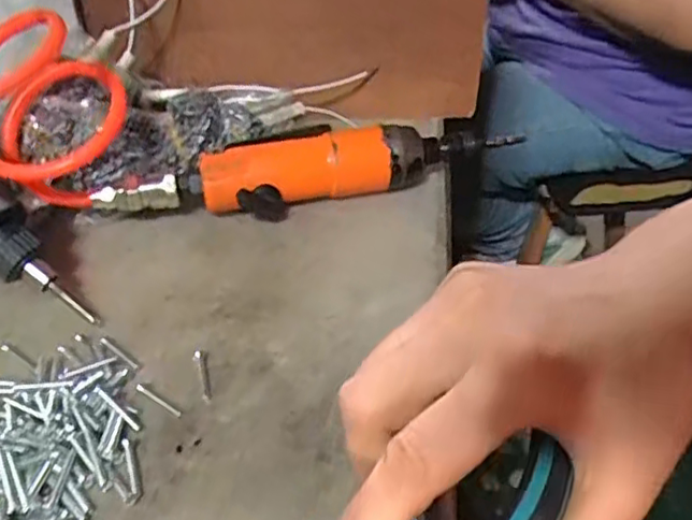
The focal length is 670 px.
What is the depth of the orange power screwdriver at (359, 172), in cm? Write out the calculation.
Edge pixels: (201, 189), (522, 140)
Actual size across the view ≈ 20.9 cm
Size in the image = √((522 − 201)² + (189 − 140)²) = 325 px
Depth = focal length × actual size / size in the image = 670 × 20.9 / 325 = 43.1 cm
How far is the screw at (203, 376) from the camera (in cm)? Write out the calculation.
Edge pixels: (200, 349), (206, 402)
Actual size across the view ≈ 2.6 cm
Size in the image = √((206 − 200)² + (402 − 349)²) = 53 px
Depth = focal length × actual size / size in the image = 670 × 2.6 / 53 = 32.9 cm
